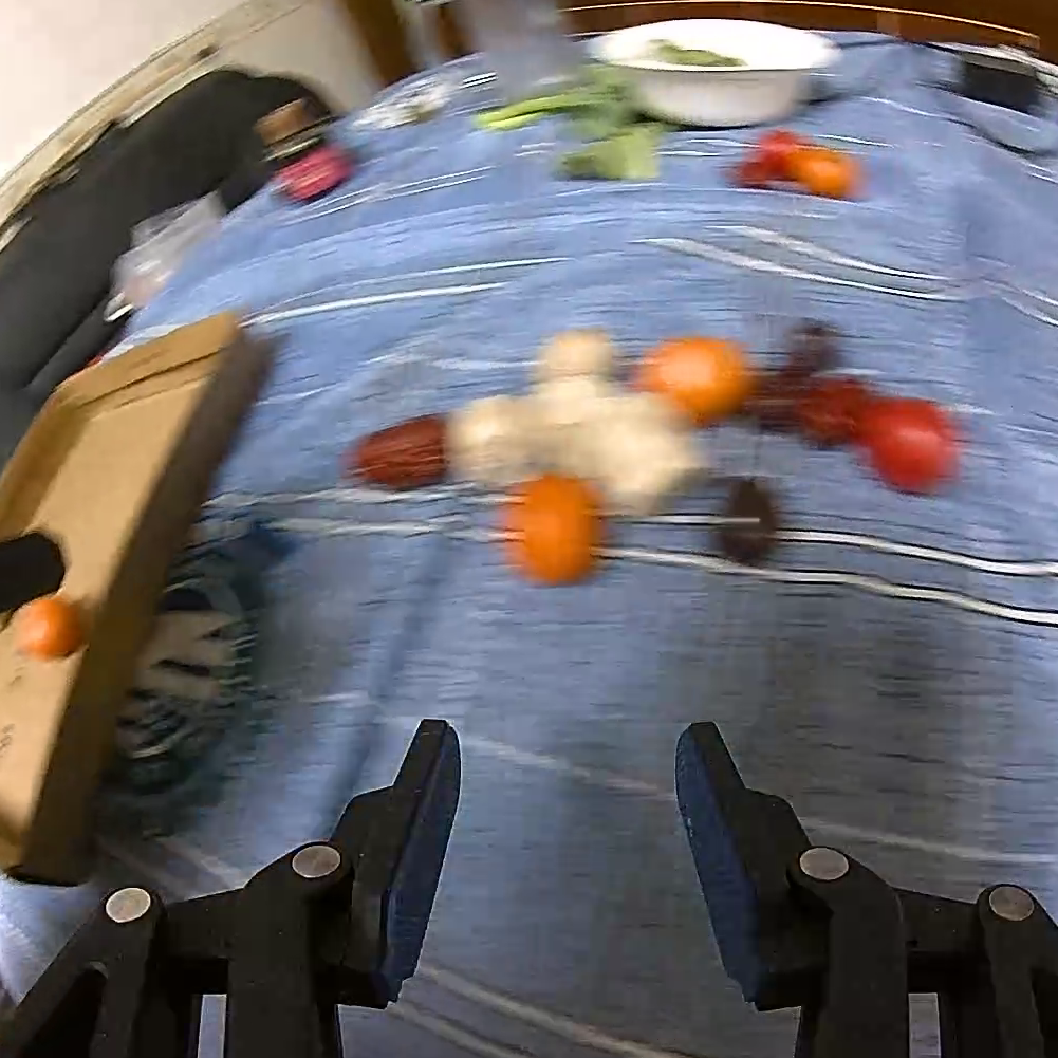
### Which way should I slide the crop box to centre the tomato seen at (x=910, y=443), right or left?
Right

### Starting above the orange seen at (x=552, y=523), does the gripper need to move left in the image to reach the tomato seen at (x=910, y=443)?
No

